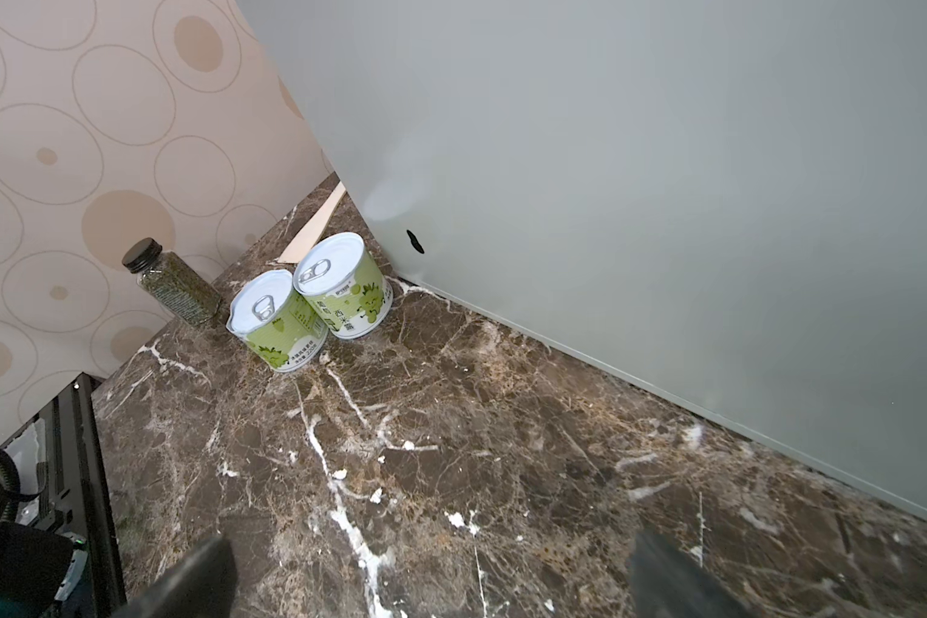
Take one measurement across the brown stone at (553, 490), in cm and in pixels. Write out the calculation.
Actual size ≈ 56.1 cm
Opposite edges: (113, 490), (852, 490)
Size in the image = 852 - 113 = 739 px
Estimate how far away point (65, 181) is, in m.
0.499
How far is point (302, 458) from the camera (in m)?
0.335
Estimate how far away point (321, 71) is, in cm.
24.6
